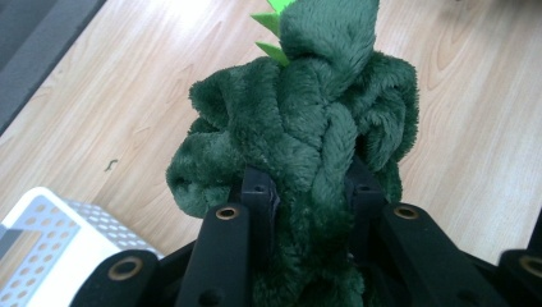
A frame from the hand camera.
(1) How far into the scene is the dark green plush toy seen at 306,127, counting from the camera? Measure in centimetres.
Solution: approximately 7.5 cm
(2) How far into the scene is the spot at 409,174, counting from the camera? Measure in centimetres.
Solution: approximately 28.4 cm
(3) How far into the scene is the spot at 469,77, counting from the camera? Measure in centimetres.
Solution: approximately 30.1 cm
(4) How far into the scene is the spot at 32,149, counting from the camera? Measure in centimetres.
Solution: approximately 36.3 cm
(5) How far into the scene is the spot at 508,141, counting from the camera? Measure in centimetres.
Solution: approximately 27.8 cm
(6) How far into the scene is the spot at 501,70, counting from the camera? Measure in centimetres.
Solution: approximately 29.7 cm
